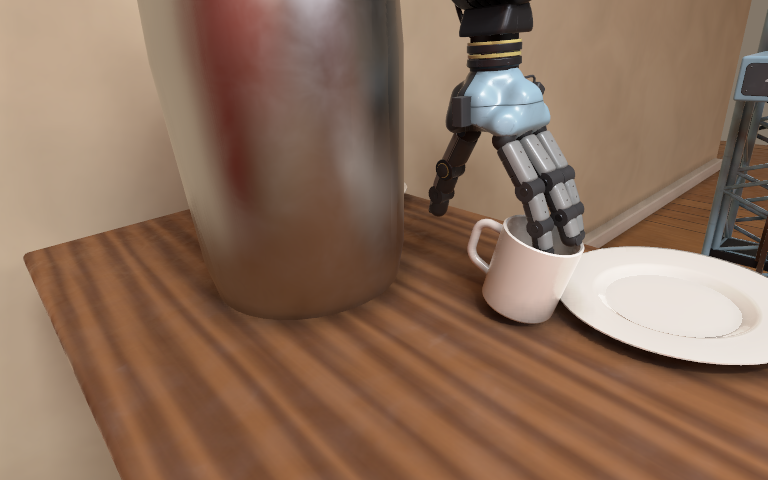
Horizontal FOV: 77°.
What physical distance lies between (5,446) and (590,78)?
2500mm

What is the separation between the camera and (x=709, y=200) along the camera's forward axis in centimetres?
329.9

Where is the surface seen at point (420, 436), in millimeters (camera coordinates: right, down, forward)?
(31, 167, 409)

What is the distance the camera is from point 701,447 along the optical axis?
0.382 meters

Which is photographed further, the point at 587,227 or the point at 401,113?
the point at 587,227

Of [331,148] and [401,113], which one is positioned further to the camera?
[401,113]

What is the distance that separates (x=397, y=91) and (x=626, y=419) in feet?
1.329

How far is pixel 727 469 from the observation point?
0.362 metres

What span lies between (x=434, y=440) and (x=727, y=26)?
4.087 metres

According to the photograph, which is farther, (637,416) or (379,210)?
(379,210)

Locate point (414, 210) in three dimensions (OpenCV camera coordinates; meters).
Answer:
(0.058, -0.056, 0.917)

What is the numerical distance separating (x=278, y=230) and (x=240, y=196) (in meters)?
0.054

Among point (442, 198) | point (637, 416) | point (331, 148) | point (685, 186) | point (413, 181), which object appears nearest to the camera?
point (637, 416)

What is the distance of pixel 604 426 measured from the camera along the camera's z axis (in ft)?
1.335

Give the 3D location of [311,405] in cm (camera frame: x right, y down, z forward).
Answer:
(-6.8, 15.5, 45.0)

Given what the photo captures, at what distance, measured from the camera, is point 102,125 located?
39.45 inches

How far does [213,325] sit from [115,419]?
158 mm

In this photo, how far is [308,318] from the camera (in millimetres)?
588

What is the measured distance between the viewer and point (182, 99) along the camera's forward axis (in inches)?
19.28

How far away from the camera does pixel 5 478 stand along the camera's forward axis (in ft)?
3.473

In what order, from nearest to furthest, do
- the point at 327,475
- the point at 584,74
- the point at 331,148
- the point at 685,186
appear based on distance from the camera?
the point at 327,475 → the point at 331,148 → the point at 584,74 → the point at 685,186

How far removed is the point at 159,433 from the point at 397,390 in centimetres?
21.8

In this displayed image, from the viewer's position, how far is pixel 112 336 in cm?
57.7
